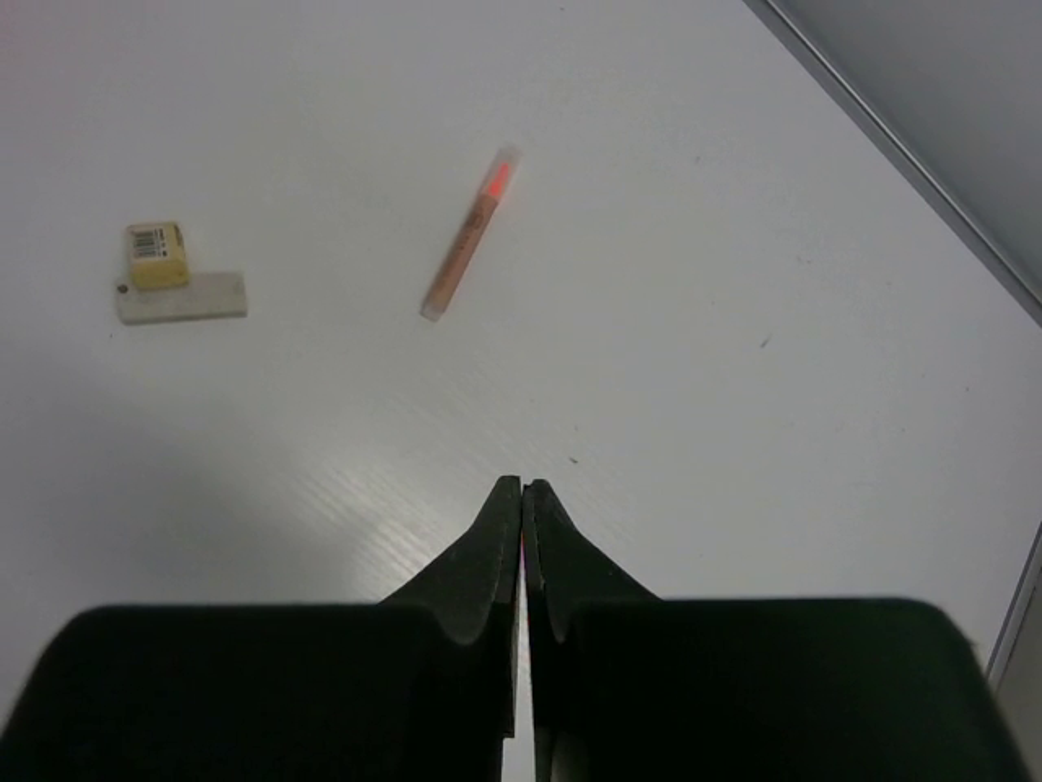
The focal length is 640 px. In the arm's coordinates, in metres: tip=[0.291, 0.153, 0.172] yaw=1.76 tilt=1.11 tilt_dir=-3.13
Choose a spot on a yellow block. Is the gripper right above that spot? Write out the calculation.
Yellow block: at (157, 256)
Spot straight below the gripper: (402, 521)
Offset right in the picture ≈ -0.118 m
Offset up in the picture ≈ 0.116 m
Picture right, in the arm's axes = (cos(yaw), sin(yaw)) = (cos(1.76), sin(1.76)) = (-0.188, 0.982)
Picture up, in the arm's axes = (-sin(yaw), cos(yaw)) = (-0.982, -0.188)
Move = offset right × picture right + offset up × picture up = -0.118 × (-0.188, 0.982) + 0.116 × (-0.982, -0.188) = (-0.092, -0.138) m
Goal = tip + move = (0.291, 0.153) + (-0.092, -0.138) = (0.199, 0.015) m
Length of the move = √((-0.092)² + (-0.138)²) = 0.166 m
Lined up (within 0.02 m)? 0.166 ≥ 0.02, so no
